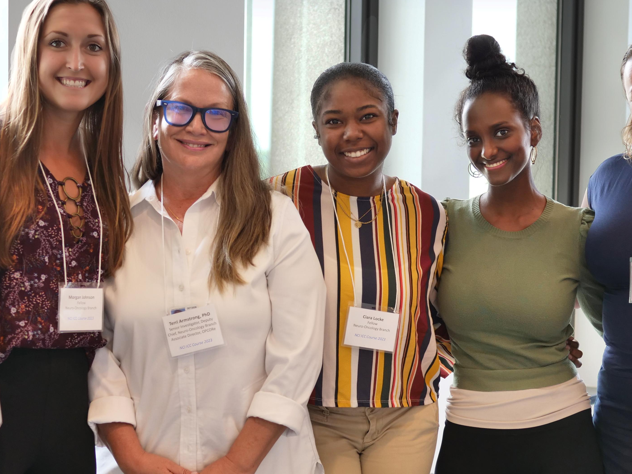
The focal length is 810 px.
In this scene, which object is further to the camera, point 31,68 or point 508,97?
point 508,97

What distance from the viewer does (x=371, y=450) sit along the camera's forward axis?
6.31 ft

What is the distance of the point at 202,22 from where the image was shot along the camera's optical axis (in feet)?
8.60

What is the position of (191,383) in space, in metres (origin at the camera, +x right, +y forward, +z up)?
(-0.27, 1.70, -0.31)

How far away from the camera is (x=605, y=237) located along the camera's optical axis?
2035mm

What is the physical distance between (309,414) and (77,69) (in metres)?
0.95

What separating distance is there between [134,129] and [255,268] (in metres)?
0.94

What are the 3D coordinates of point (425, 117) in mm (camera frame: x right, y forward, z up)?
(513, 3810, 558)

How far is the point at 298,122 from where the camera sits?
3.55 meters

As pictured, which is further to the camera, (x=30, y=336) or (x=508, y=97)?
(x=508, y=97)

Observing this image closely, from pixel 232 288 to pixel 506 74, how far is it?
988 mm

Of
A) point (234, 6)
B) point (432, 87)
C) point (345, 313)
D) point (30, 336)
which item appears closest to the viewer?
point (30, 336)

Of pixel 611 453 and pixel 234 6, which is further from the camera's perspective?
pixel 234 6

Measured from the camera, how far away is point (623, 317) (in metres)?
2.03

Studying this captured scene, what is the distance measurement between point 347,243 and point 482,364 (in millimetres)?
458

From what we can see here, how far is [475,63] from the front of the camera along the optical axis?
221 centimetres

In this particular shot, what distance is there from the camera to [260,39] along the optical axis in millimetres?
3439

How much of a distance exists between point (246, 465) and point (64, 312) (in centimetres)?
49

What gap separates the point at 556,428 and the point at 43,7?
155 centimetres

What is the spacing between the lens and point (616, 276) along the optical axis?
2023 millimetres

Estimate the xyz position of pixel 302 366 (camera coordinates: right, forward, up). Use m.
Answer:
(-0.03, 1.71, -0.28)

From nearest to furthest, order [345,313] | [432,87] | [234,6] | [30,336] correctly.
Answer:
[30,336]
[345,313]
[234,6]
[432,87]

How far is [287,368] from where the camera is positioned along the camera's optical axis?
1699mm
